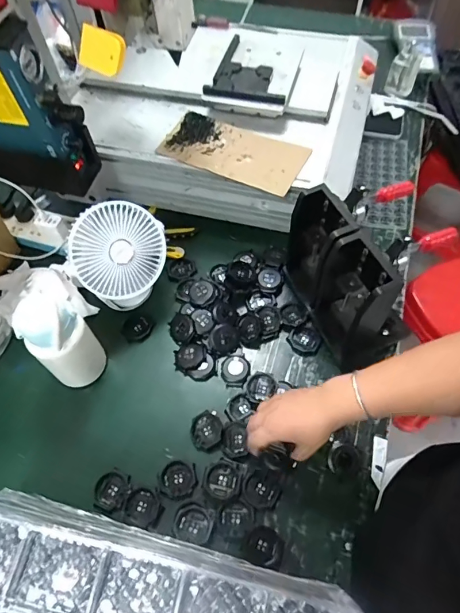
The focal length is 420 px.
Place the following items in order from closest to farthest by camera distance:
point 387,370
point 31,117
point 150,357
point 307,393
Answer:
point 387,370, point 307,393, point 31,117, point 150,357

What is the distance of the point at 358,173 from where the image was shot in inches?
35.27

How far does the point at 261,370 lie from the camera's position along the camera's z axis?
675 mm

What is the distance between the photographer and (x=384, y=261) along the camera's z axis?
1.727 ft

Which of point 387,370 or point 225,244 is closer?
point 387,370

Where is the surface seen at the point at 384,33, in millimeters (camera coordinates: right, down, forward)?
(427, -755, 1157)

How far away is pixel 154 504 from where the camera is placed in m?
0.573

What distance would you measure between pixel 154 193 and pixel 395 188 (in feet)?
1.435

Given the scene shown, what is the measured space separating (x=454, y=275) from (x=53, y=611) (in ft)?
3.488

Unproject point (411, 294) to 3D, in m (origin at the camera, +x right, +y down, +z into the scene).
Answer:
(0.497, -0.034, 1.141)

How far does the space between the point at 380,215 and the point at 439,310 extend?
1.285ft

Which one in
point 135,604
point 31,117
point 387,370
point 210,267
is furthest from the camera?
point 210,267

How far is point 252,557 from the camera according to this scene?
538mm

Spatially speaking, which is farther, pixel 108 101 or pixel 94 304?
pixel 108 101

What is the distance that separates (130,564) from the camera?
1.184 ft

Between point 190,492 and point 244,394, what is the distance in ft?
0.530

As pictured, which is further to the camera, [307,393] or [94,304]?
[94,304]

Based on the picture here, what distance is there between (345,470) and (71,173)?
61.1 centimetres

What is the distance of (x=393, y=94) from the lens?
992 millimetres

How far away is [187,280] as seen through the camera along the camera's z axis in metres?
0.772

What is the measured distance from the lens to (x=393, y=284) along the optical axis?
1.671ft

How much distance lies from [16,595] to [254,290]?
52.2 centimetres

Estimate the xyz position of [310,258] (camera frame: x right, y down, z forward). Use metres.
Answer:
(0.137, -0.082, 0.715)
